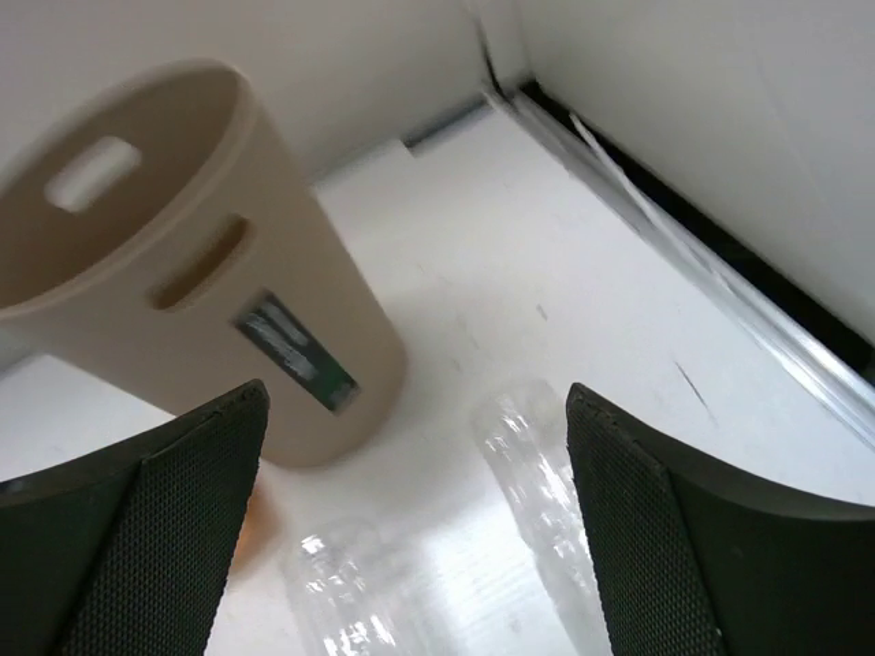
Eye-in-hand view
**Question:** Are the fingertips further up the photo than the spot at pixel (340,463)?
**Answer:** yes

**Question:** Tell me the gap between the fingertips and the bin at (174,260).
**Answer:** 0.146 m

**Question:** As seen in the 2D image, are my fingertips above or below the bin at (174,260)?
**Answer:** below

